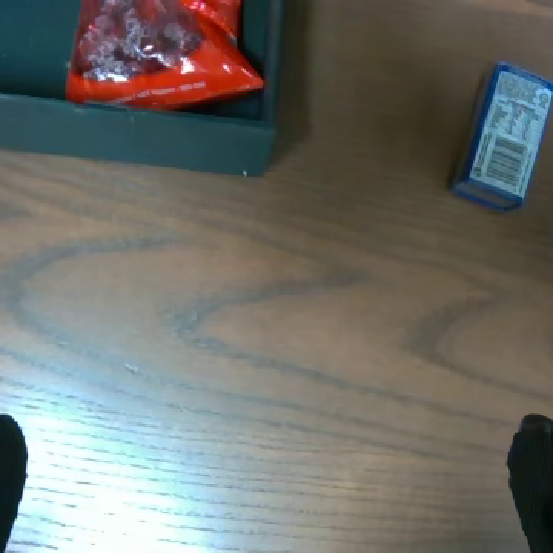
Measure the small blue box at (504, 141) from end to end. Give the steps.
True size ≈ 8.1 cm
Opposite edges: (484, 205), (528, 71)
Size in pixels = √((528 - 484)² + (205 - 71)²) = 141 px
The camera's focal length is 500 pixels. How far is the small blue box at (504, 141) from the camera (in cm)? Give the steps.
Distance = focal length · true size / size in pixels = 500 · 8.1 / 141 = 28.7 cm
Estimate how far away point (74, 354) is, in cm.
26.9
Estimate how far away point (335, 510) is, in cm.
27.7
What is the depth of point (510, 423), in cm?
29.3
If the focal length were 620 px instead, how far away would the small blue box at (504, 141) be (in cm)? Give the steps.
Distance = focal length · true size / size in pixels = 620 · 8.1 / 141 = 35.6 cm
